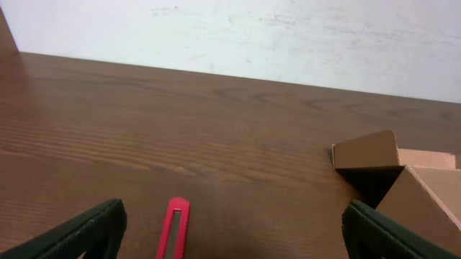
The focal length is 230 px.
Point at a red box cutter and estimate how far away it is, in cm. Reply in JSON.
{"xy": [171, 244], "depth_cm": 23.1}
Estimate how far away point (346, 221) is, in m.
0.095
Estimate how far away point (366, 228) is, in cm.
8.0
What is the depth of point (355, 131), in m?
0.444
